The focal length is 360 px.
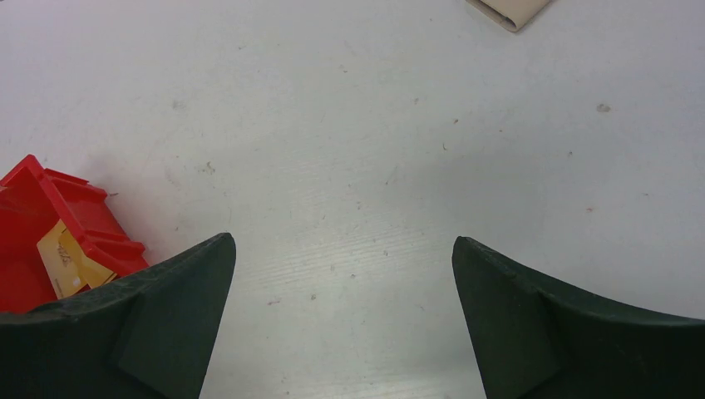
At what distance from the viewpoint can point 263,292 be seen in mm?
358

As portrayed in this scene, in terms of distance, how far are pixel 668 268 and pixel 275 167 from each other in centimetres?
36.4

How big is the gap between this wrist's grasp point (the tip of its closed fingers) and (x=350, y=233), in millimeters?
204

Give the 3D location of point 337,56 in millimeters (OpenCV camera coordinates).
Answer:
(-14, -159, 400)

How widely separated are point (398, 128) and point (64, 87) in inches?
17.89

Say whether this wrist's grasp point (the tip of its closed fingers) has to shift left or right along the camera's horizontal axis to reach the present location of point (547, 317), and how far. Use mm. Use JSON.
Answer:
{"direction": "right", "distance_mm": 47}

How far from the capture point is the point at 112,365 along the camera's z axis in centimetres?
7.2

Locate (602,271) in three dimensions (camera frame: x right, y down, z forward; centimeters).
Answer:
(21.2, 6.1, 30.0)

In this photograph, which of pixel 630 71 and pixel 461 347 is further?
pixel 630 71

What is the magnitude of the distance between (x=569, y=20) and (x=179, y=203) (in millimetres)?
450

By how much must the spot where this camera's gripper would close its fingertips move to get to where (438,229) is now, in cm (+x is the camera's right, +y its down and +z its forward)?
(8.6, 1.0, 18.7)

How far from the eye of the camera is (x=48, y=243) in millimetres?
410

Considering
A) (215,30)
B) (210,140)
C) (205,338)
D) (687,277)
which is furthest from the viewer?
(215,30)

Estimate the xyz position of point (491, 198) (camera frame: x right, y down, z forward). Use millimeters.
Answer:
(131, -1, 332)

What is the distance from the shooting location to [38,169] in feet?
1.160

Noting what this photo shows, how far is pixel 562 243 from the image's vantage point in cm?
31.1

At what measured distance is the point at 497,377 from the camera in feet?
0.347

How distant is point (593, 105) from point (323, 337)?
0.331 meters

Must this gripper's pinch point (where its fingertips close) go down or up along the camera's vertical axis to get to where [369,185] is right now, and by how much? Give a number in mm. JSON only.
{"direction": "up", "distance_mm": 31}

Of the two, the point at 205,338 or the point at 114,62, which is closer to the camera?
the point at 205,338

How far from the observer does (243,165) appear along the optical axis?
1.298 feet

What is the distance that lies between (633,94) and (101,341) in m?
0.419

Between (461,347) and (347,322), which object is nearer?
(461,347)

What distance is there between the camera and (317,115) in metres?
0.389

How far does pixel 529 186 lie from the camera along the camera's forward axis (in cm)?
32.7

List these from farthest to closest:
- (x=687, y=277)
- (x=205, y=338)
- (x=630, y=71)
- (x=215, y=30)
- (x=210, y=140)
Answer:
1. (x=215, y=30)
2. (x=210, y=140)
3. (x=630, y=71)
4. (x=687, y=277)
5. (x=205, y=338)

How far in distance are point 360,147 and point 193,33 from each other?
273 mm
